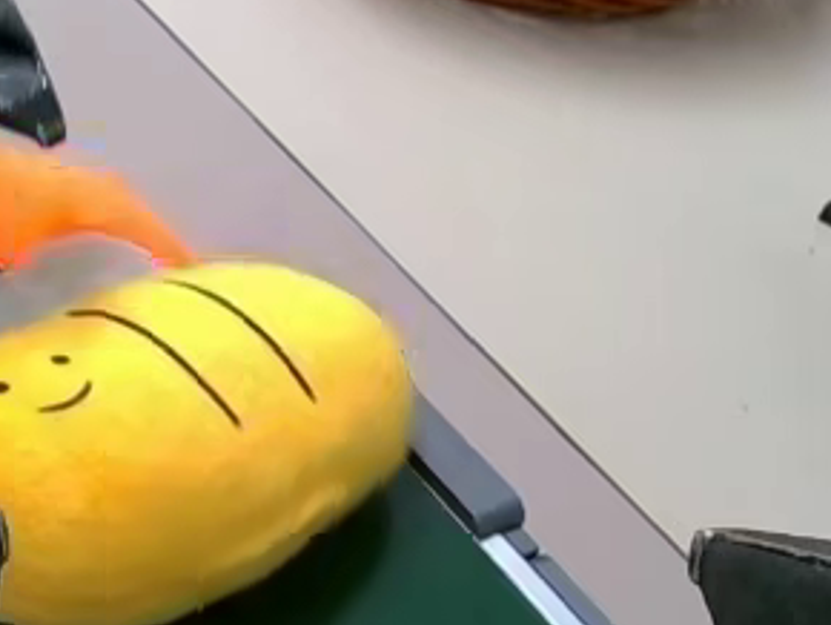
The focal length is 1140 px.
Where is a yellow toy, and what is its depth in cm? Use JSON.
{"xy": [170, 431], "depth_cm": 20.5}
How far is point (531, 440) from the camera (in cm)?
36.8
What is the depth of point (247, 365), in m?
0.219
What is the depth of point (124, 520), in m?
0.199
